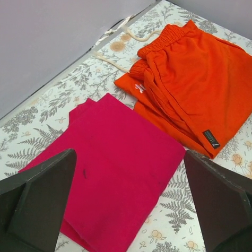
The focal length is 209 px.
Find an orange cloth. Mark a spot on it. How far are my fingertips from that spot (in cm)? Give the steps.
Where the fingertips would meet: at (129, 154), depth: about 14.9 cm
Orange cloth: at (204, 79), depth: about 44.5 cm
Ahead = object depth - fingertip depth = 44.5 - 14.9 = 29.6 cm
Right of the fingertips: about 15.9 cm
Down from the fingertips: about -12.4 cm
Straight-line distance = sqrt(ahead^2 + right^2 + down^2) = sqrt(29.6^2 + 15.9^2 + (-12.4)^2) = 35.8 cm
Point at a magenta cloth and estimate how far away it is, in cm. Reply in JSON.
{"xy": [114, 170], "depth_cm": 37.7}
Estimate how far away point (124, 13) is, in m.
0.609
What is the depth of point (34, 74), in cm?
48.0
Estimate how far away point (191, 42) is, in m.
0.481
